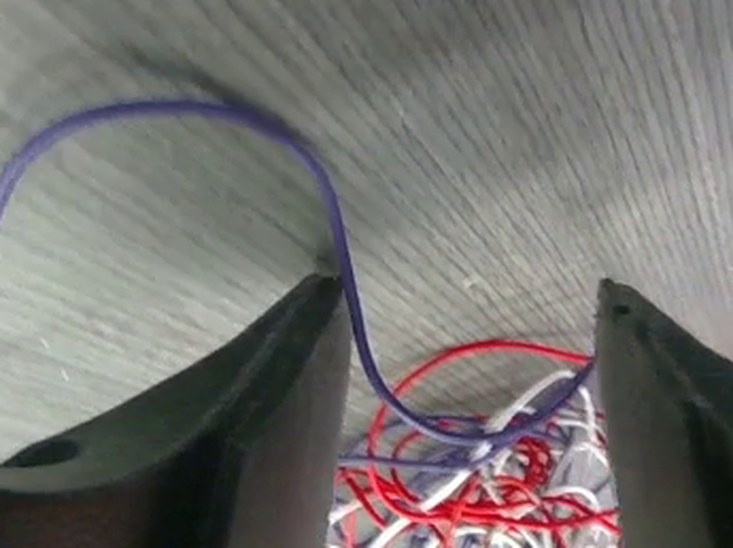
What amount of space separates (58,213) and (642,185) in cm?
9.6

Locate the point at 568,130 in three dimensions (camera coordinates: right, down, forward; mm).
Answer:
(32, -23, 128)

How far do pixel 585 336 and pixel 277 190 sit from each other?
10.5cm

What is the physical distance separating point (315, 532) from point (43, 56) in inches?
2.83

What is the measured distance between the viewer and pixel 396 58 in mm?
108

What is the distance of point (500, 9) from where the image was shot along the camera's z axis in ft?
0.337

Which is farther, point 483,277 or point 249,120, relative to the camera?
point 483,277

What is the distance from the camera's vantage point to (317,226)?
139 millimetres

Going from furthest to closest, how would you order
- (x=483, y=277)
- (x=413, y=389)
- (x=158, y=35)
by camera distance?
(x=413, y=389) → (x=483, y=277) → (x=158, y=35)

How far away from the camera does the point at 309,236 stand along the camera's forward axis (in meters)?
0.142

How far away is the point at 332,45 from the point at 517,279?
80 millimetres

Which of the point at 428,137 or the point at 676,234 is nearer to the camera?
the point at 428,137

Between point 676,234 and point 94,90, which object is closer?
point 94,90

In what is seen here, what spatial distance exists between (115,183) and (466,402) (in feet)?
0.430

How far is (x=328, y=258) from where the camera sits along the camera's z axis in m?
0.148

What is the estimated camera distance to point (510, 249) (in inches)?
6.24

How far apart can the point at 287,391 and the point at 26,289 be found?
0.059 m

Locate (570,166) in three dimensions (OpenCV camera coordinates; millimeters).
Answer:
(34, -18, 137)

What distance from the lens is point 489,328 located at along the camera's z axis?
0.618 ft

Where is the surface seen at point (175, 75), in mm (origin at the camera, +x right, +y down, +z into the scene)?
(-23, -24, 104)

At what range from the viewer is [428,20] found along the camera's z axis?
10.3cm

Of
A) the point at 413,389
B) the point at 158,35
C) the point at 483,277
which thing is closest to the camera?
the point at 158,35

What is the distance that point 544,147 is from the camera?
131 mm
